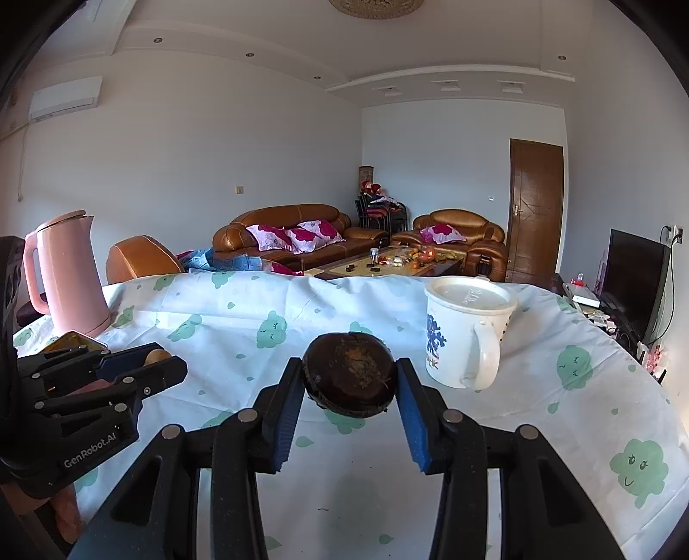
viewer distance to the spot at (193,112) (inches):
76
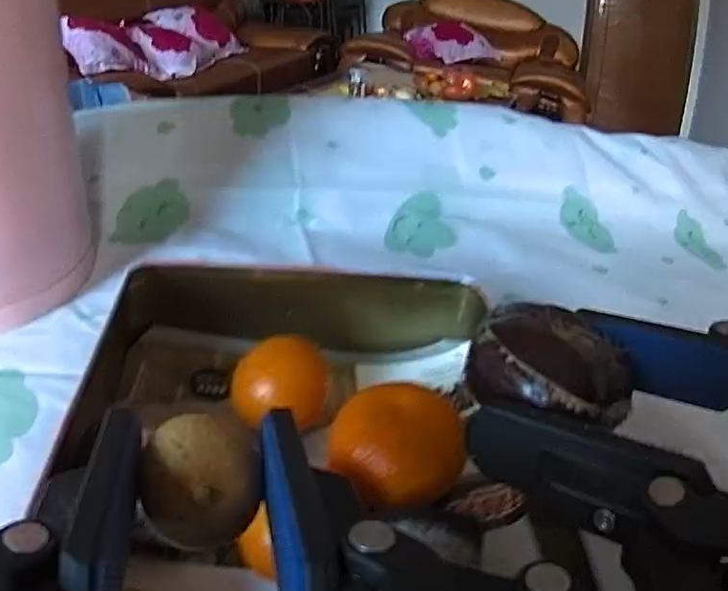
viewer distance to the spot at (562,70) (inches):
131
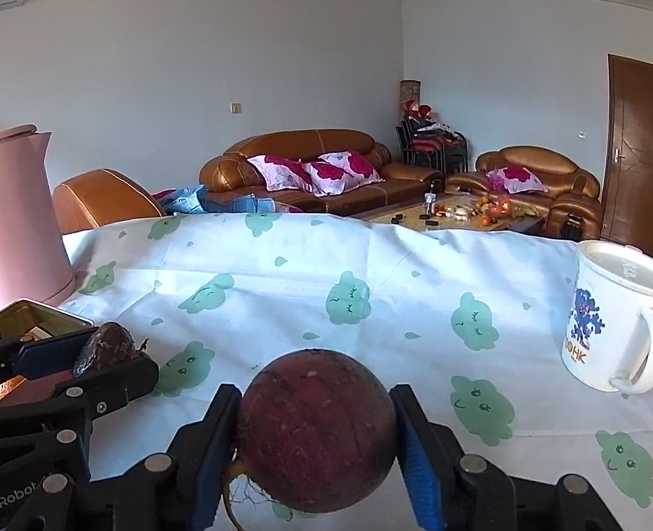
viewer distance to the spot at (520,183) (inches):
114
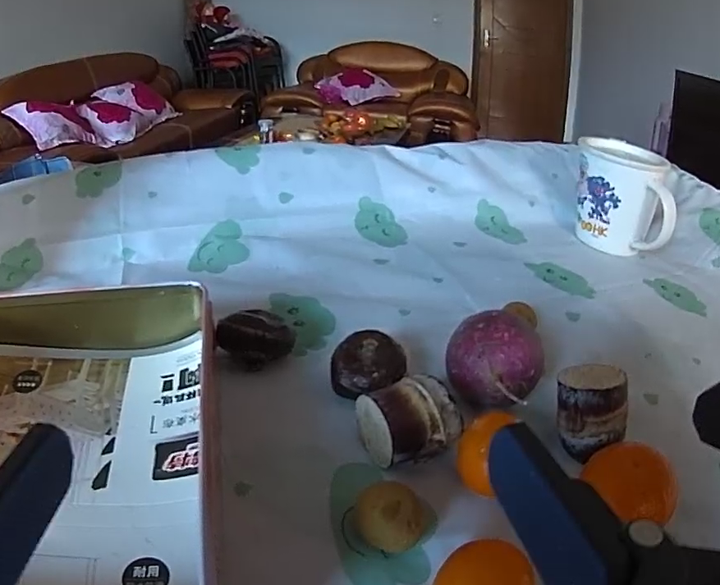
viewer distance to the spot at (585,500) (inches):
3
